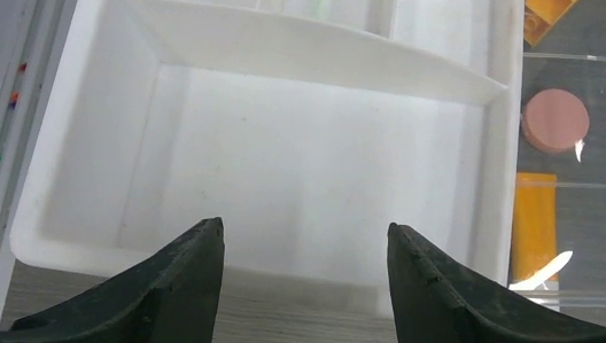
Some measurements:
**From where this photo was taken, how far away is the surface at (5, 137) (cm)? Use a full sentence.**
The surface at (5, 137) has a depth from the camera of 47.9 cm.

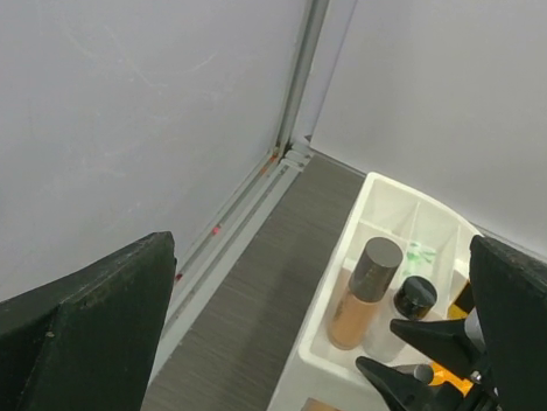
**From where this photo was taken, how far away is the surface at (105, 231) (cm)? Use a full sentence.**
The surface at (105, 231) has a depth from the camera of 52.7 cm.

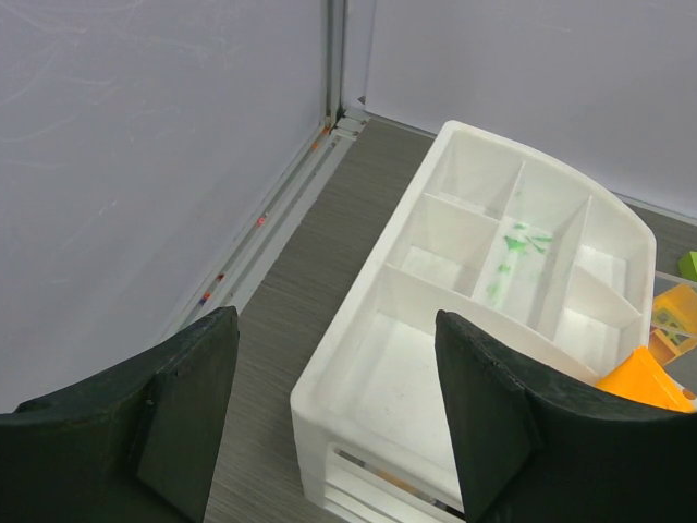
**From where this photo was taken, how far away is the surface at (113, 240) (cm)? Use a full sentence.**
The surface at (113, 240) has a depth from the camera of 42.0 cm.

